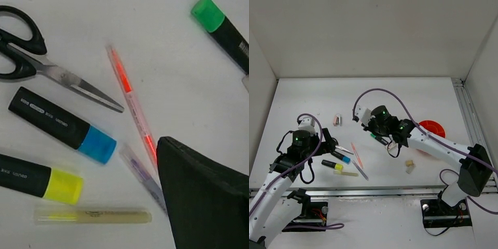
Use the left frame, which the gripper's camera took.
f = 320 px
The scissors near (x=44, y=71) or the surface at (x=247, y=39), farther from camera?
The surface at (x=247, y=39)

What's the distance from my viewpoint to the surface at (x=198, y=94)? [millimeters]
365 mm

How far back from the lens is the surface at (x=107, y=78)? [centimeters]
31.3 cm

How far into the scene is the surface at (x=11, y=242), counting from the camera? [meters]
0.272 m

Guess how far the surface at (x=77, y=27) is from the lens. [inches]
11.7 in

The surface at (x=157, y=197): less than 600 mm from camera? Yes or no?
Yes

